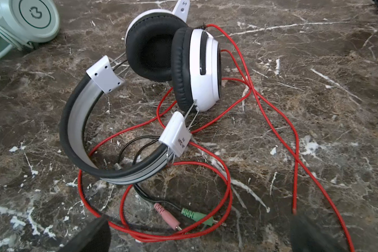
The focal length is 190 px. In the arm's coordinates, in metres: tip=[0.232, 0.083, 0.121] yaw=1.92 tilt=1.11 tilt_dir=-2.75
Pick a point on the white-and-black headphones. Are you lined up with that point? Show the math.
White-and-black headphones: pixel (194, 69)
Going straight down, the gripper lands at: (207, 245)
Gap right in the picture ≈ -0.007 m
Gap up in the picture ≈ 0.143 m
Picture right, in the arm's axes = (cos(yaw), sin(yaw)) = (cos(1.92), sin(1.92)) = (-0.342, 0.940)
Picture up, in the arm's axes = (-sin(yaw), cos(yaw)) = (-0.940, -0.342)
Move = gap right × picture right + gap up × picture up = -0.007 × (-0.342, 0.940) + 0.143 × (-0.940, -0.342) = (-0.132, -0.055) m
Target = tip + move = (0.232, 0.083) + (-0.132, -0.055) = (0.100, 0.028) m
Distance to move = √((-0.132)² + (-0.055)²) = 0.143 m
Lined up (within 0.02 m)? 0.143 ≥ 0.02, so no
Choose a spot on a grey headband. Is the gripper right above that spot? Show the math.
Grey headband: pixel (73, 127)
Going straight down, the gripper lands at: (207, 245)
Gap right in the picture ≈ -0.170 m
Gap up in the picture ≈ 0.120 m
Picture right, in the arm's axes = (cos(yaw), sin(yaw)) = (cos(1.92), sin(1.92)) = (-0.342, 0.940)
Picture up, in the arm's axes = (-sin(yaw), cos(yaw)) = (-0.940, -0.342)
Move = gap right × picture right + gap up × picture up = -0.170 × (-0.342, 0.940) + 0.120 × (-0.940, -0.342) = (-0.055, -0.201) m
Target = tip + move = (0.232, 0.083) + (-0.055, -0.201) = (0.177, -0.118) m
Distance to move = √((-0.055)² + (-0.201)²) = 0.208 m
Lined up (within 0.02 m)? 0.208 ≥ 0.02, so no
